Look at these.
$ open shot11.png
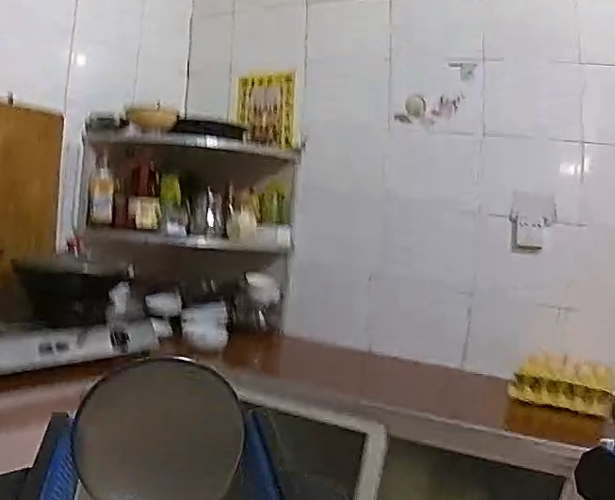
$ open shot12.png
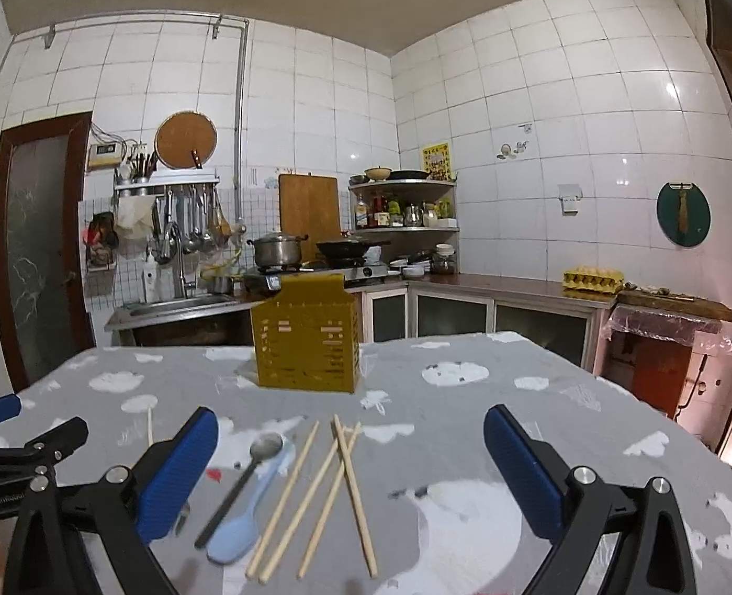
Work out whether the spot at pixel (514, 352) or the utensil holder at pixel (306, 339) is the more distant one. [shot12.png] the spot at pixel (514, 352)
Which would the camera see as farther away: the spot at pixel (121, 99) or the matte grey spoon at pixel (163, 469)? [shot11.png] the spot at pixel (121, 99)
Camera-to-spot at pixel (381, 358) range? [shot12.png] about 0.58 m
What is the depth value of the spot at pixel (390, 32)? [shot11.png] about 1.93 m
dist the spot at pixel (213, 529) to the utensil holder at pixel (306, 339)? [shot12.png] about 0.30 m
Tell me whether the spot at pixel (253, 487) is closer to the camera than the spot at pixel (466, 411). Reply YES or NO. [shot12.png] YES
